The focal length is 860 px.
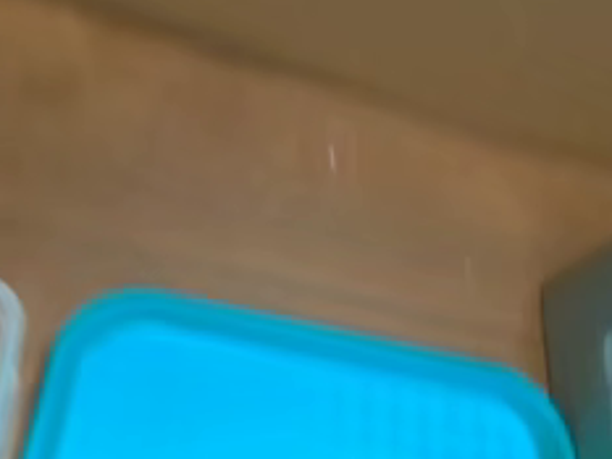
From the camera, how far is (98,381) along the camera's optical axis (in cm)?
45.4

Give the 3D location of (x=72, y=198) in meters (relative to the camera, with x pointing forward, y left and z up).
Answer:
(0.504, 0.139, 0.019)

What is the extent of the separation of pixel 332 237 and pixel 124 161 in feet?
0.459

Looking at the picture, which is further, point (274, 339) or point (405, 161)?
point (405, 161)

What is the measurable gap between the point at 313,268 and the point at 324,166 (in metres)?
0.080

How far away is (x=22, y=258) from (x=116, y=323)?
6.6 cm

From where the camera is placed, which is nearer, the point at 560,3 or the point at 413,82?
the point at 560,3

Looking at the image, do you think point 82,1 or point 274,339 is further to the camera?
point 82,1

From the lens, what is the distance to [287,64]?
0.606m

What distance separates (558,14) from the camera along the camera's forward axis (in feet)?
1.788

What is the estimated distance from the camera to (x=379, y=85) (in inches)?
24.23

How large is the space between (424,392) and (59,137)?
0.886ft

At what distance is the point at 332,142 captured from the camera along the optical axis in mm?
591

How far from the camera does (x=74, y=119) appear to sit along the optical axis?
532 millimetres

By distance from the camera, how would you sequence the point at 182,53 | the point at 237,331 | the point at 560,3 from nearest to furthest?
1. the point at 237,331
2. the point at 560,3
3. the point at 182,53

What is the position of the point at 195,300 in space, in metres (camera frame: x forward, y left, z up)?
(0.479, 0.062, -0.039)

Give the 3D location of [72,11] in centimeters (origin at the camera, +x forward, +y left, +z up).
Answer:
(57.3, 16.0, 14.9)

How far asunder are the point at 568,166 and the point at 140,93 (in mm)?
329

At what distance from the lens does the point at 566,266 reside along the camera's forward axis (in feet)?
1.989

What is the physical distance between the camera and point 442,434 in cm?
50.3

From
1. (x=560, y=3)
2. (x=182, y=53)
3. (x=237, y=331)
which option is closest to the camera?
(x=237, y=331)

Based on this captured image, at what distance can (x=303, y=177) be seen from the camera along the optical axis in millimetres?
569

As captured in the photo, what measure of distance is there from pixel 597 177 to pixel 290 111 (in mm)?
251
